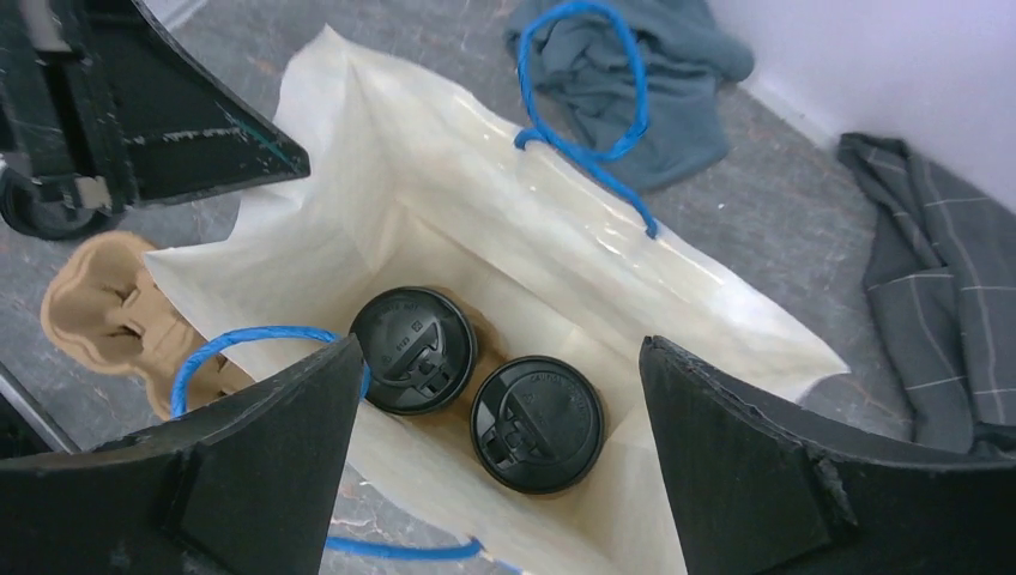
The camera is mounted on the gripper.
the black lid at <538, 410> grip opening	9 cm
